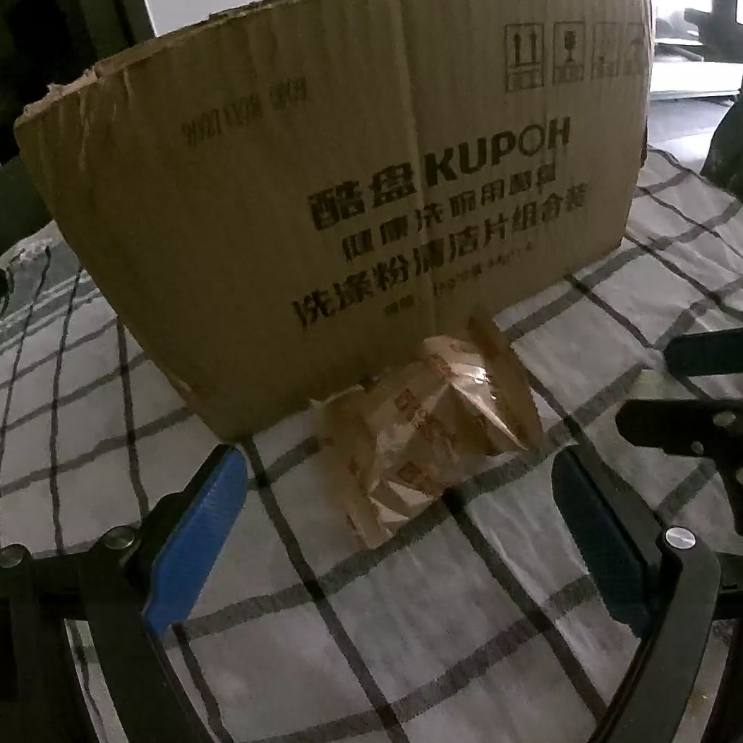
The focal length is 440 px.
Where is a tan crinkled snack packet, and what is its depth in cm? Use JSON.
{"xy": [425, 439], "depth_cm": 13.3}
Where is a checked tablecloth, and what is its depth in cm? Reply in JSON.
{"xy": [51, 418], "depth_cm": 19.7}
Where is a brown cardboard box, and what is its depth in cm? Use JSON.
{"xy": [348, 184], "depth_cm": 11.8}
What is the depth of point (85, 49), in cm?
86.6
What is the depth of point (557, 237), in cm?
18.1
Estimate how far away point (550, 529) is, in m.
0.132
